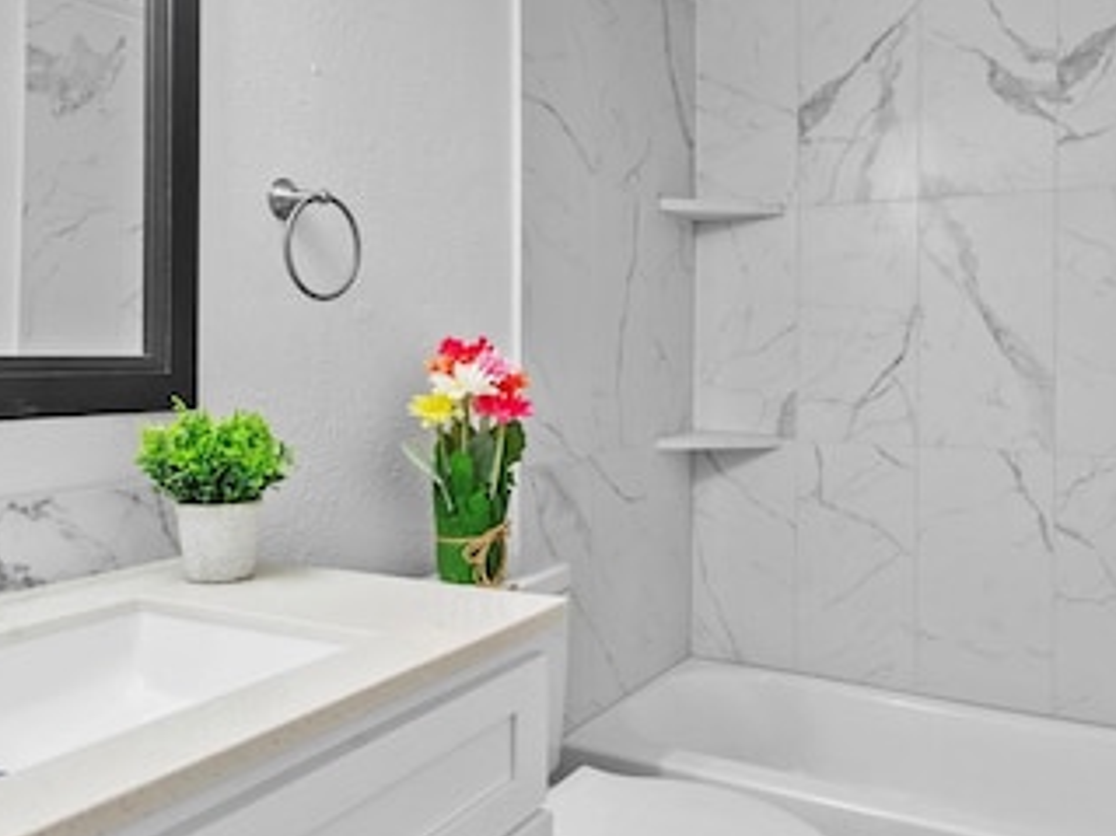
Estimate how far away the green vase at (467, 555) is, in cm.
177.6
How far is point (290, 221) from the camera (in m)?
1.656
